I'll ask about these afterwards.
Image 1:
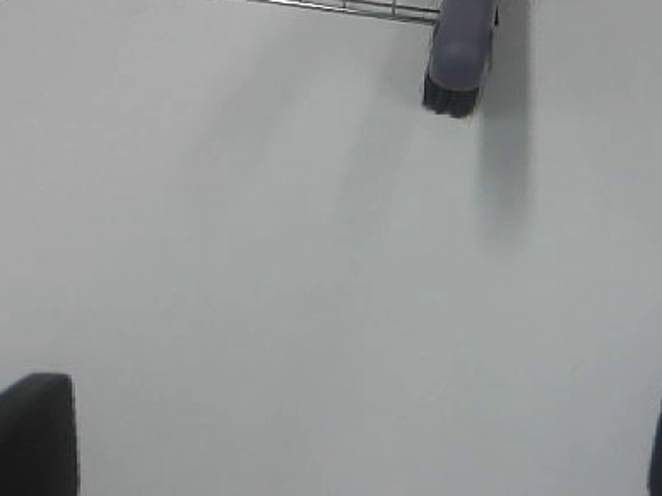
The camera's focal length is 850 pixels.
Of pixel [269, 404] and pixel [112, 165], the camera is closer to pixel [269, 404].
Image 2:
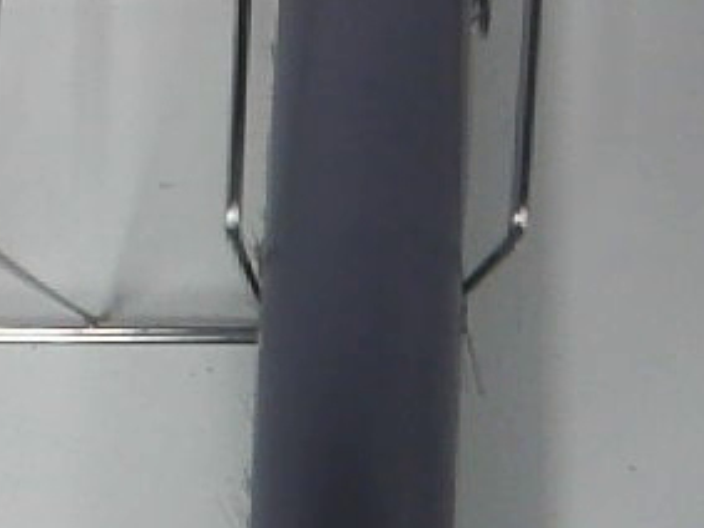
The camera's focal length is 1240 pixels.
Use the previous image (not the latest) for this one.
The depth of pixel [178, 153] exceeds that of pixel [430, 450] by 13.6 centimetres.
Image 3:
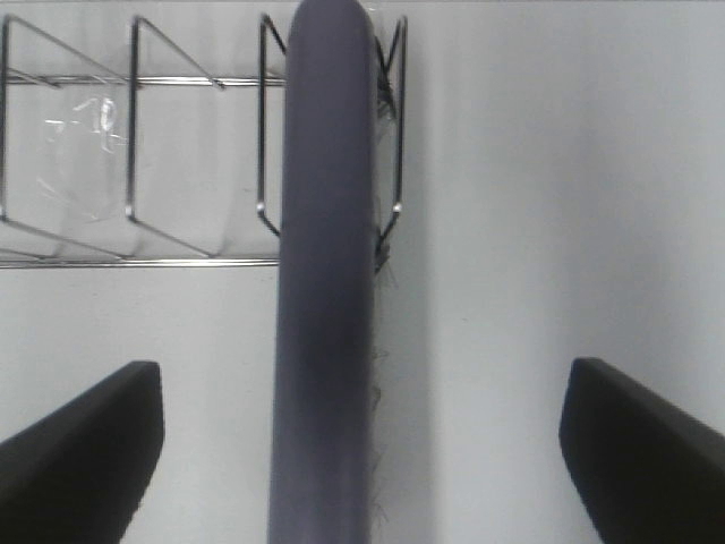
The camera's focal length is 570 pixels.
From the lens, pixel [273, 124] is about 26.2 centimetres away.
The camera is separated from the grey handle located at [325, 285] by 15.6 centimetres.
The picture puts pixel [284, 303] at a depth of 15.8 centimetres.
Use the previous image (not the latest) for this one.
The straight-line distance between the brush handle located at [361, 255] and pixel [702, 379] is 12.6 centimetres.
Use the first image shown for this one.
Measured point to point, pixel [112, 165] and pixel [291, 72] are 14.5 centimetres apart.
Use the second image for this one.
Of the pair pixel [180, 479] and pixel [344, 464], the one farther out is pixel [180, 479].
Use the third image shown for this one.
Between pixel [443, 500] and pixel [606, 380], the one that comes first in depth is pixel [606, 380].
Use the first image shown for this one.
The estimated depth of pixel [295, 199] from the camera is 50.8 centimetres.
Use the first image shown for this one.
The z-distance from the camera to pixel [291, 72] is 59.4 centimetres.
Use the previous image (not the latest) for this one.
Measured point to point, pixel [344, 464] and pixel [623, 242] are 12.7 centimetres apart.
